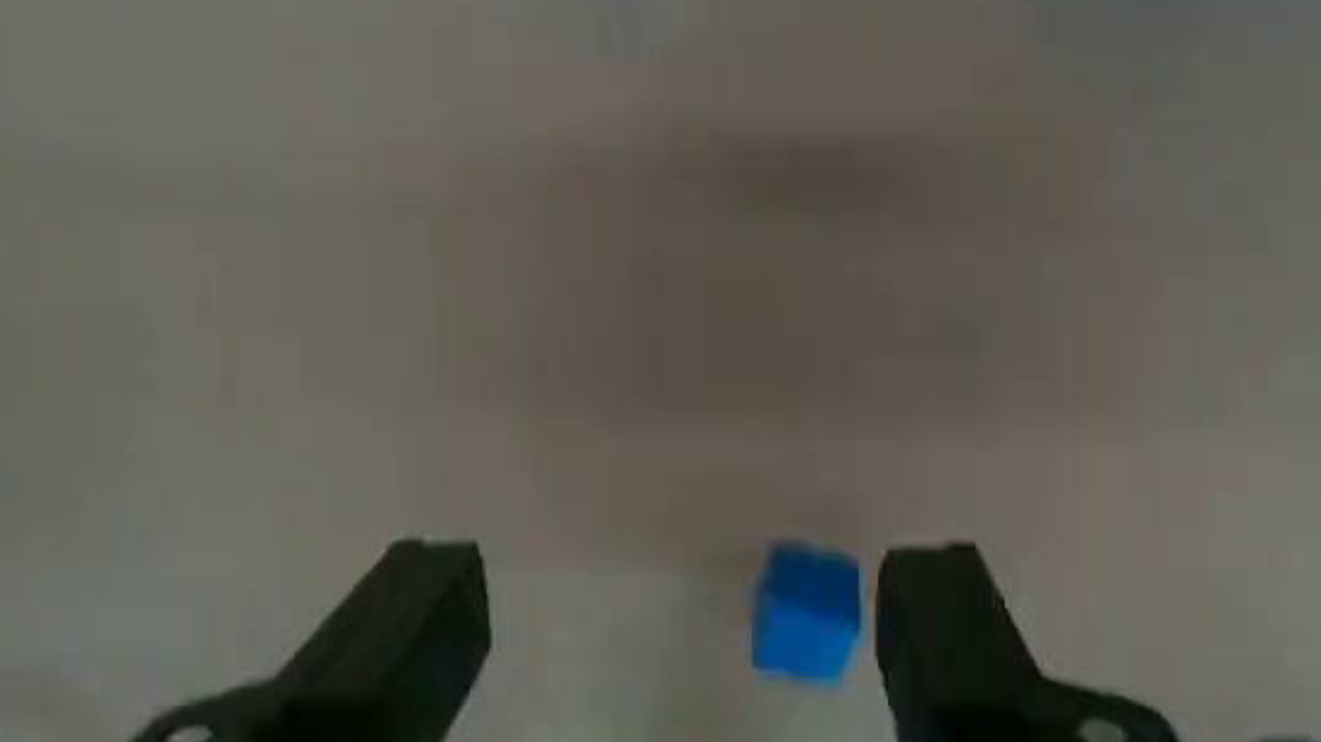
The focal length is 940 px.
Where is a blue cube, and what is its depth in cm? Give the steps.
Position in the image: (808, 587)
Opposite edges: (793, 676), (822, 548)
Size in the image = sqrt((822 - 793)^2 + (676 - 548)^2) = 131 px
True size ≈ 6.8 cm
Distance from the camera = focal length * true size / size in the image = 940 * 6.8 / 131 = 48.8 cm
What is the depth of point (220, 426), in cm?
50.3
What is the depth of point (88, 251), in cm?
45.9
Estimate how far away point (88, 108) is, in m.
0.42
